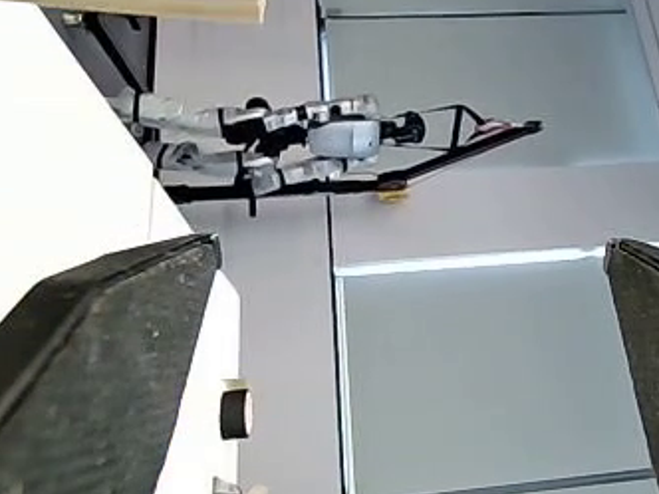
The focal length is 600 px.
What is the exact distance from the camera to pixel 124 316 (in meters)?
0.080

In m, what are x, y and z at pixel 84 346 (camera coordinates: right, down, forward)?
(-0.026, 0.011, 0.072)

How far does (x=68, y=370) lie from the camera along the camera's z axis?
7.0cm

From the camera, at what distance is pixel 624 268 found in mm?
91

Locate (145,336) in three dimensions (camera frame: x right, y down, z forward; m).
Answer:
(-0.024, 0.012, 0.086)

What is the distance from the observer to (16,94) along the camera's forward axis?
1.759ft

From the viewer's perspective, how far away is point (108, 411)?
3.09 inches

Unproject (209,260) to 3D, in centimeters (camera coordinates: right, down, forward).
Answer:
(-1.9, 0.2, 10.4)

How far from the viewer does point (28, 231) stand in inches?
21.68

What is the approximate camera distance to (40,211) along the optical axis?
57.1 centimetres

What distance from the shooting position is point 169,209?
0.950 m

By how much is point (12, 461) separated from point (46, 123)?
58.4 centimetres

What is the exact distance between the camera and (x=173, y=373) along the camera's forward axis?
96 millimetres
